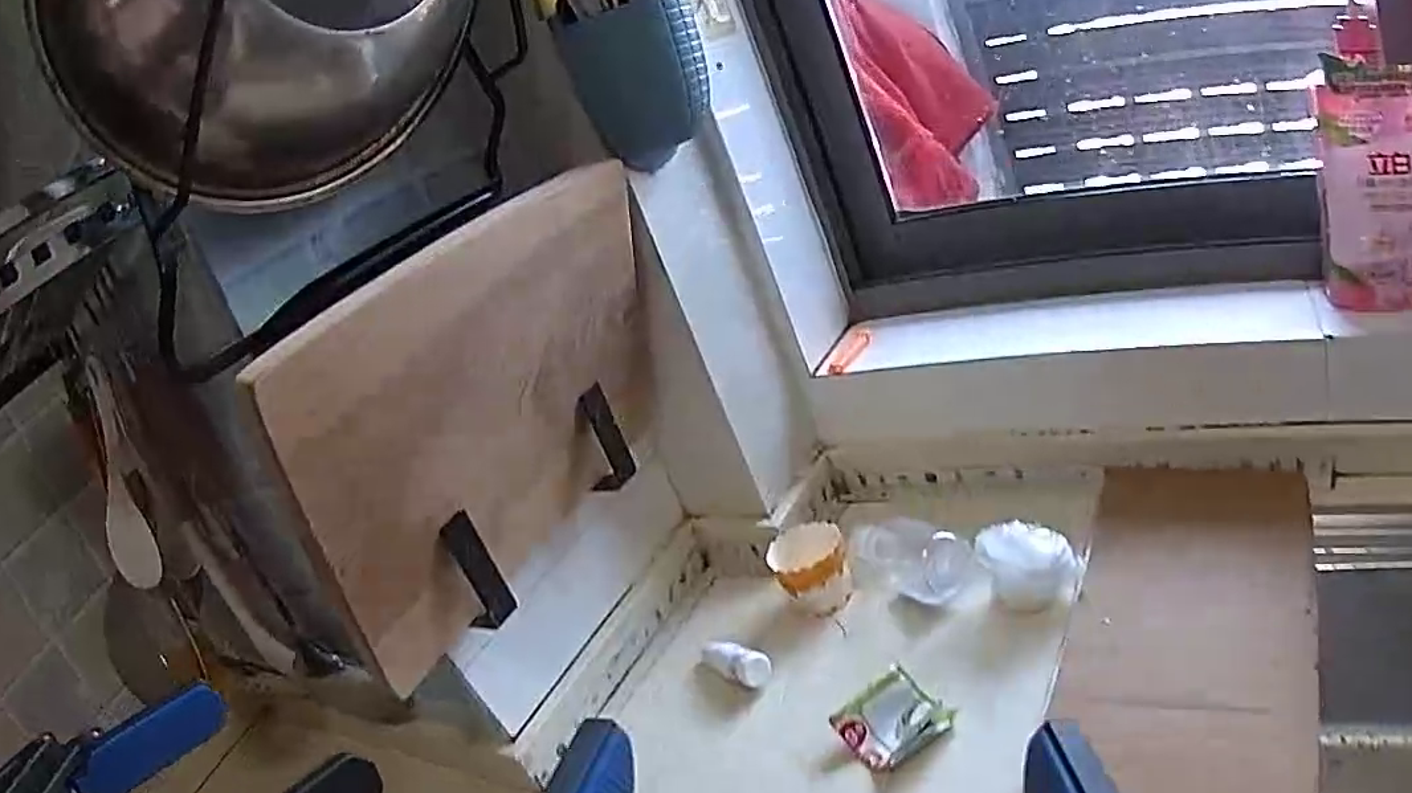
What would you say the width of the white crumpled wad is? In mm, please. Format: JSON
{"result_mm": 65}
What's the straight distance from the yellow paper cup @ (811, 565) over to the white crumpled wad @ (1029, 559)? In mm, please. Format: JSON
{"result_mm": 158}
